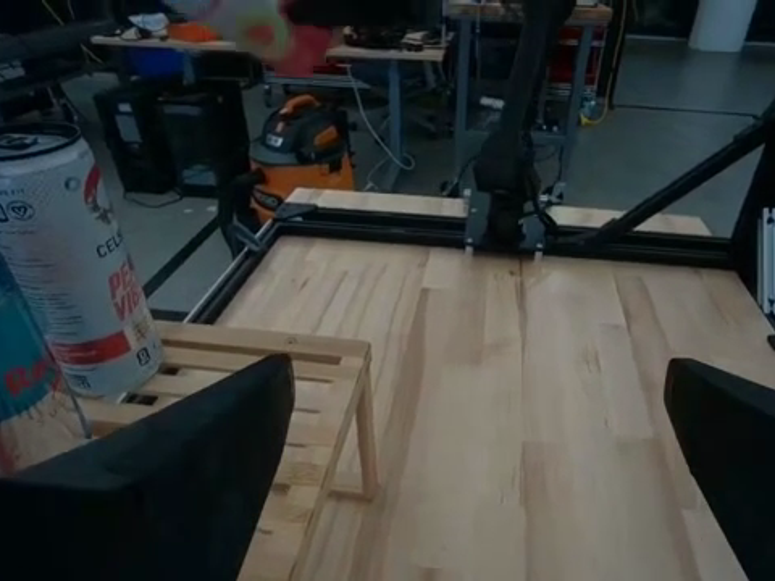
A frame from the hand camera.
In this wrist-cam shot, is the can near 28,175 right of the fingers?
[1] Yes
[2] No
2
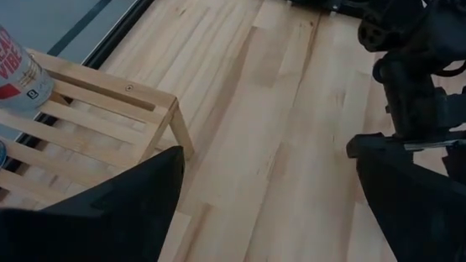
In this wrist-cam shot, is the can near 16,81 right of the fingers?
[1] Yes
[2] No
2
